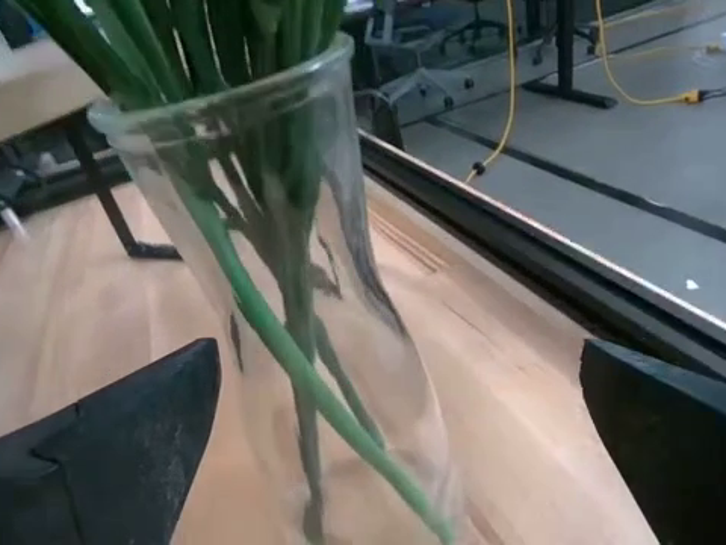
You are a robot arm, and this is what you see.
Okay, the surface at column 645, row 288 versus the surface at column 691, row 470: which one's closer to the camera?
the surface at column 691, row 470
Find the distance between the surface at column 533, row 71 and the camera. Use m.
~3.26 m
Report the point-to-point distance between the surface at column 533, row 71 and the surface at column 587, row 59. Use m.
~0.42 m
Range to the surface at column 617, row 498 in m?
~0.15 m
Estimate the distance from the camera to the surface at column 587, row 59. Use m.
~3.33 m
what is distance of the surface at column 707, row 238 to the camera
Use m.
~1.56 m
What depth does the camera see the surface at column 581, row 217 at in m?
~1.81 m
